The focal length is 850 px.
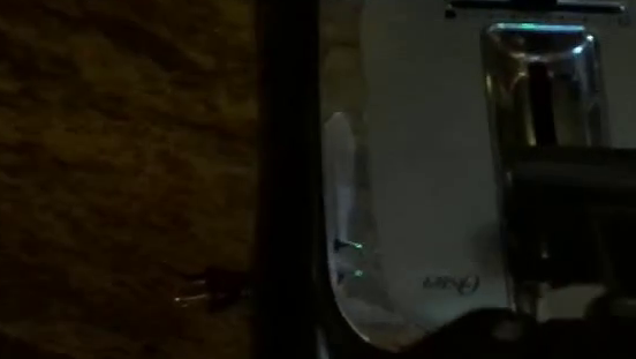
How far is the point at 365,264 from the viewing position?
0.682ft

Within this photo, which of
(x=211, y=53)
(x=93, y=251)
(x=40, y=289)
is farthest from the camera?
(x=40, y=289)

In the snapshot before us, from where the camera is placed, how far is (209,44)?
354 mm

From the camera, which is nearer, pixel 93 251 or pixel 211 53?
pixel 211 53

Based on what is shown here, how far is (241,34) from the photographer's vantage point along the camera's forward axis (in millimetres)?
347

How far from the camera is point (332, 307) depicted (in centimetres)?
20.5

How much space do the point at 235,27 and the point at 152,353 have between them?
0.31 metres

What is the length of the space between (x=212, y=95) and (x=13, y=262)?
191mm

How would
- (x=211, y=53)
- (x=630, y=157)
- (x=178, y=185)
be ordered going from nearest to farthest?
(x=630, y=157) → (x=211, y=53) → (x=178, y=185)

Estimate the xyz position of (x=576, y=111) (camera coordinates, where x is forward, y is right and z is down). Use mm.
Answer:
(231, 73, -19)

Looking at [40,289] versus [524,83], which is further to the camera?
[40,289]

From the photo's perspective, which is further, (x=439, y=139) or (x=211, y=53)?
(x=211, y=53)

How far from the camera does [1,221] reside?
47.1cm

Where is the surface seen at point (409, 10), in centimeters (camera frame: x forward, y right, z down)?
(24.9, 2.7, -5.0)

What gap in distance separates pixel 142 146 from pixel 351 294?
0.748ft

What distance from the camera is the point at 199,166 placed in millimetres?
420

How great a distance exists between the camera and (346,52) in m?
0.24

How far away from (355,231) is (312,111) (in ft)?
0.13

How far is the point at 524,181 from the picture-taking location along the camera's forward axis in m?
0.19

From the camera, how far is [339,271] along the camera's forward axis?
20.8 centimetres

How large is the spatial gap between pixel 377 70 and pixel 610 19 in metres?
0.07

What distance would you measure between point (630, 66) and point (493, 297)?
0.278ft

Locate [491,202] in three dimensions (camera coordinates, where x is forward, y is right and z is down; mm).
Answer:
(215, 45, 6)
